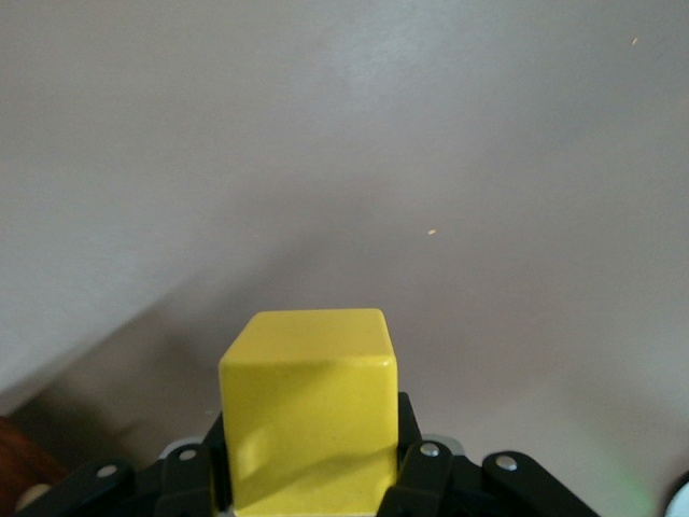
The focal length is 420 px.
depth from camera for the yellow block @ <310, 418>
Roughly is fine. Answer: 11 cm
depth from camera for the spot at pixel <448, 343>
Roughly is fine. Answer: 45 cm
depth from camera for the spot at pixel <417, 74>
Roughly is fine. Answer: 37 cm
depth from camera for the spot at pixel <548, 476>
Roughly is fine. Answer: 10 cm
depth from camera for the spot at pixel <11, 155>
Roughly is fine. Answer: 37 cm
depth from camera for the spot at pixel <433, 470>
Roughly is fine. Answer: 11 cm
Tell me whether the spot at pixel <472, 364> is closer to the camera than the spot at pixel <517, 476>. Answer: nope
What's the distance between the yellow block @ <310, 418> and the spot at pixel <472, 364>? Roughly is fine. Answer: 38 cm
